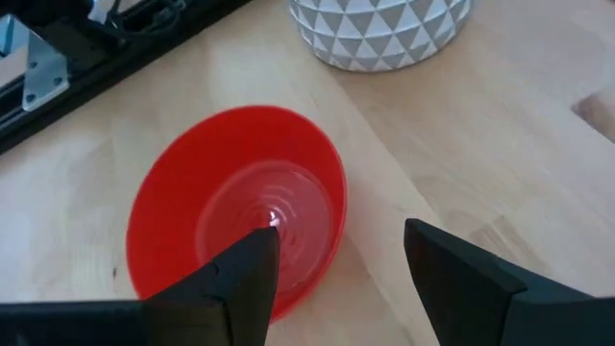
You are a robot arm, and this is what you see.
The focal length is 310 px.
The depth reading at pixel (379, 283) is 0.166 metres.
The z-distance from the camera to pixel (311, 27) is 0.213 metres.
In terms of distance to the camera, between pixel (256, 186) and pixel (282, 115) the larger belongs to pixel (256, 186).
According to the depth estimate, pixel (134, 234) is 0.167 metres from the camera.
